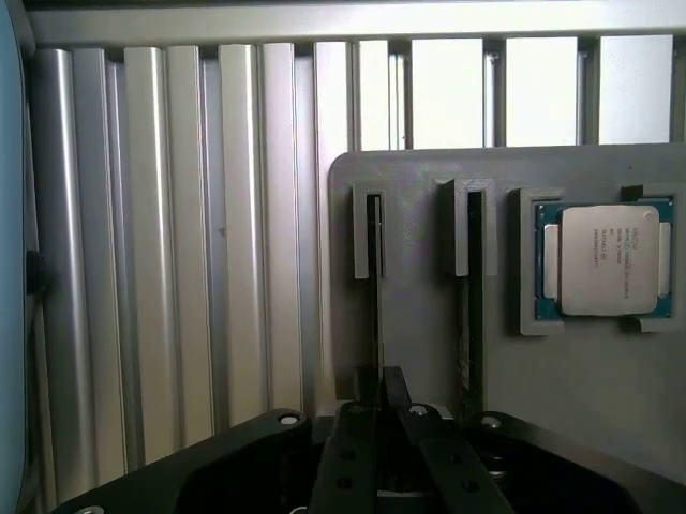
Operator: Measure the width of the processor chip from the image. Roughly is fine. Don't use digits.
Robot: Thirty-eight millimetres.
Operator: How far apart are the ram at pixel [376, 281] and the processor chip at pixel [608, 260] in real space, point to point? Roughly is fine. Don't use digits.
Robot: Eighty-eight millimetres.
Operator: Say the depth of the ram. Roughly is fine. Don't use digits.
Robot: One hundred sixty millimetres.
